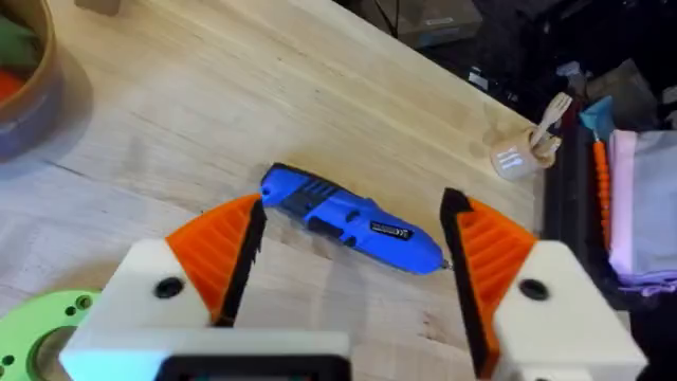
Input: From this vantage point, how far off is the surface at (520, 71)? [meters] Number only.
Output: 2.026
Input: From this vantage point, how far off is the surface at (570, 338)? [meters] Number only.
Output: 0.100
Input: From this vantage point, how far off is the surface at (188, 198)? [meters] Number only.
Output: 0.341
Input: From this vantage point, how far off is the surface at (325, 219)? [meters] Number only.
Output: 0.359
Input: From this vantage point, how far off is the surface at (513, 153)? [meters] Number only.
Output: 0.507
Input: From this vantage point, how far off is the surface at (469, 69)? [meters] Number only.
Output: 1.842
